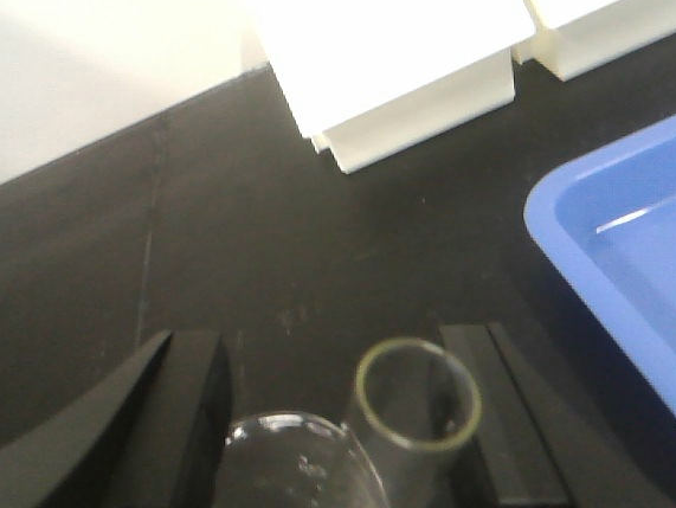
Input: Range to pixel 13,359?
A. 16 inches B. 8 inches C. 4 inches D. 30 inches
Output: A
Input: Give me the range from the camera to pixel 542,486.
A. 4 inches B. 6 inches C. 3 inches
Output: C
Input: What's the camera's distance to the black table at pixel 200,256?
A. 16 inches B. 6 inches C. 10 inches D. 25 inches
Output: A
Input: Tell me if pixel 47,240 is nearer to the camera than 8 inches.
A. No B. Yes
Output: A
